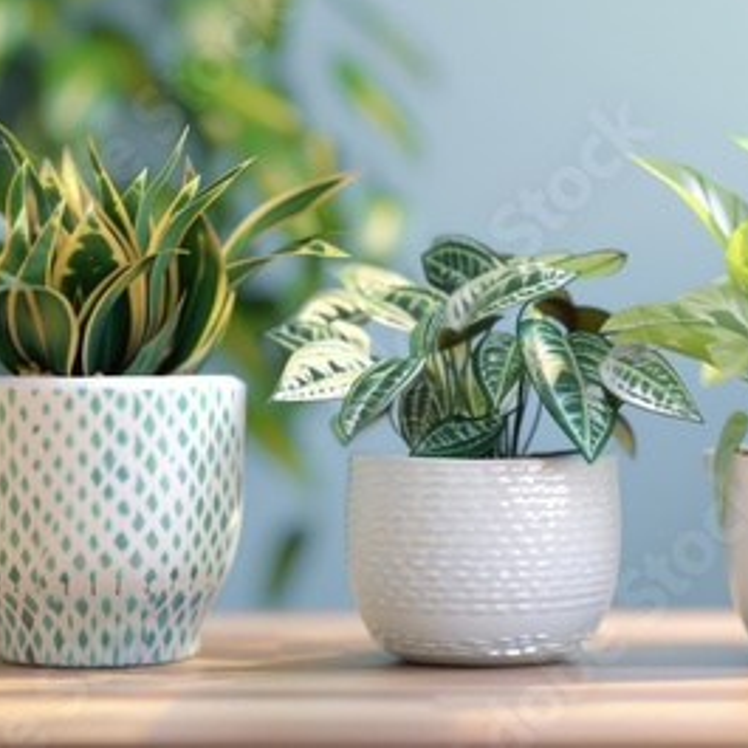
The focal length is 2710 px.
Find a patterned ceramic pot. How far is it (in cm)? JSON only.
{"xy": [100, 512], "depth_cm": 128.9}
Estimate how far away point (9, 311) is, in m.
1.329
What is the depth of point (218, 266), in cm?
134.5
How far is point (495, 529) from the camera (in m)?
1.283
